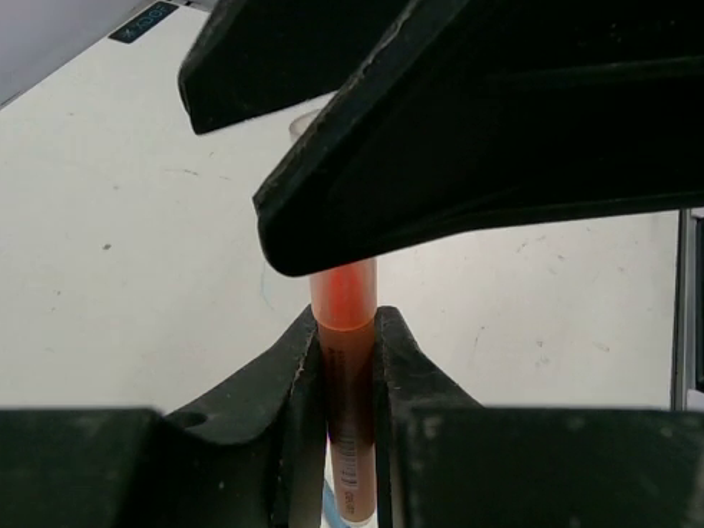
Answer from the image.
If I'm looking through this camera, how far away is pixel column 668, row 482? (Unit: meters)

0.031 m

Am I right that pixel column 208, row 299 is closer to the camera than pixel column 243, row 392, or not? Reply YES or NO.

NO

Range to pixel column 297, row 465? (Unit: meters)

0.086 m

